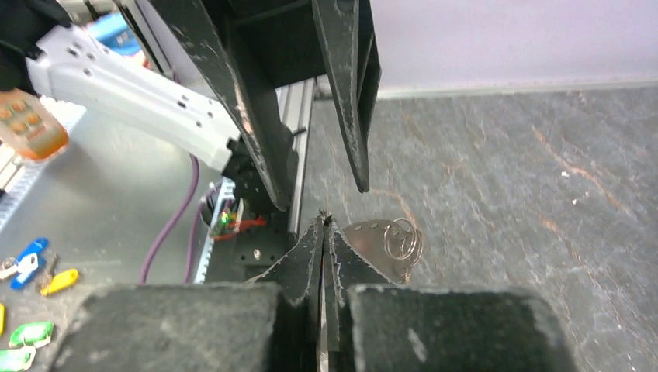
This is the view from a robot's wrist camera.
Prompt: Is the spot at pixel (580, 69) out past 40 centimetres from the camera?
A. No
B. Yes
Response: B.

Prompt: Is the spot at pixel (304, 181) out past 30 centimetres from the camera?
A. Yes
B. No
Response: A.

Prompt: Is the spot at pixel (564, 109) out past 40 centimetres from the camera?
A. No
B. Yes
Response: B.

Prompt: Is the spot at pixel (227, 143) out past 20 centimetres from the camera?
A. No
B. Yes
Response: B.

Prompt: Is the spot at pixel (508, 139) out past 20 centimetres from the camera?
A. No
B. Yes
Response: B.

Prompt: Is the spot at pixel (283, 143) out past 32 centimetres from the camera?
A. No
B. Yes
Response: A.

